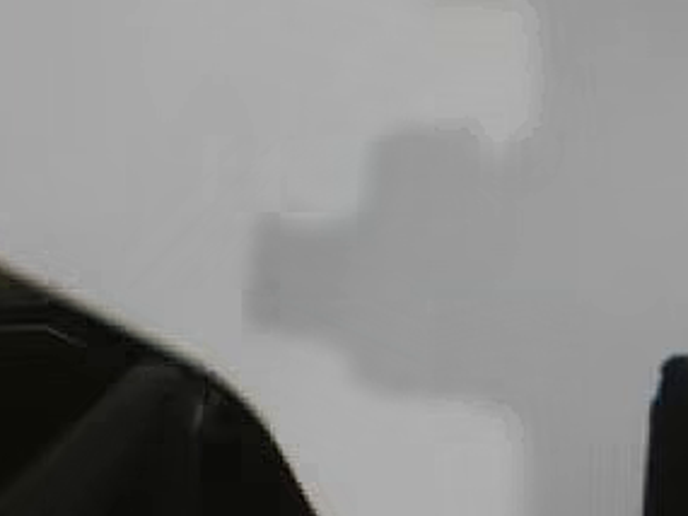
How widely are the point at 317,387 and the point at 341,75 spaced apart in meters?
0.070

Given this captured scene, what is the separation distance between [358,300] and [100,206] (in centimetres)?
6.3

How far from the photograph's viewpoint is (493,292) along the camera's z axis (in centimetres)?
25.8

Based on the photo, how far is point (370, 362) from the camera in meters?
0.261

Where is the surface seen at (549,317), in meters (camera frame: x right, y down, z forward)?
(0.045, 0.013, 0.255)

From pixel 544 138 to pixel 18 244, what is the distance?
0.122 meters

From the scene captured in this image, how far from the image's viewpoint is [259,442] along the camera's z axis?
0.878 ft

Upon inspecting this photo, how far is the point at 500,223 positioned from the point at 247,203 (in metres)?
0.057

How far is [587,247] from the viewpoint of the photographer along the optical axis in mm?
255

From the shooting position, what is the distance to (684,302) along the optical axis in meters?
0.251

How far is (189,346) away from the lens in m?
0.268

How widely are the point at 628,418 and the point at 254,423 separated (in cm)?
8.2

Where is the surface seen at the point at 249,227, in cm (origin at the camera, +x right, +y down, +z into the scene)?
(-2.1, -0.7, 26.8)

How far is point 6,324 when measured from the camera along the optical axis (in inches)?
11.51

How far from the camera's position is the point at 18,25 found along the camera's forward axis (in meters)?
0.281

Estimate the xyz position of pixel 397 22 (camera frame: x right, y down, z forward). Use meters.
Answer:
(0.012, -0.053, 0.266)

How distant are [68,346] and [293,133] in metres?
0.075

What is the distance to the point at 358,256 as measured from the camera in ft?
0.864
